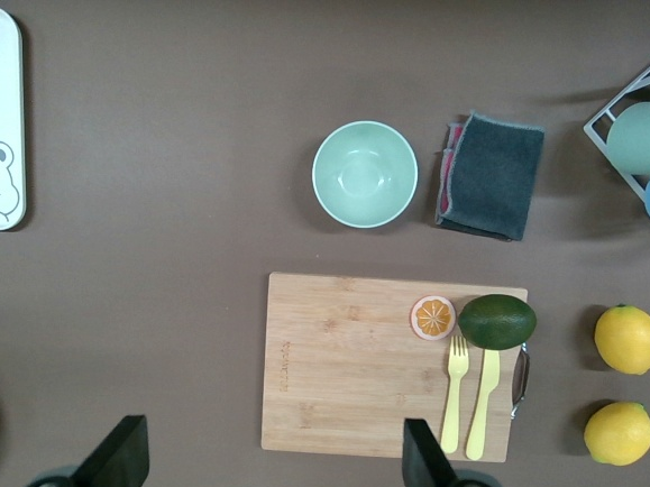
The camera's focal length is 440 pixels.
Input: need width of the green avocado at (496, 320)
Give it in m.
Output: 0.085 metres
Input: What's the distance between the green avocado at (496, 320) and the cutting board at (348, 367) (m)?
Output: 0.189 metres
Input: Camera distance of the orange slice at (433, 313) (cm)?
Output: 54.8 centimetres
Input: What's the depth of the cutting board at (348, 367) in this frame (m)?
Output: 0.562 metres
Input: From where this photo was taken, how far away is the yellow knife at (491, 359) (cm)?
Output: 55.5 centimetres
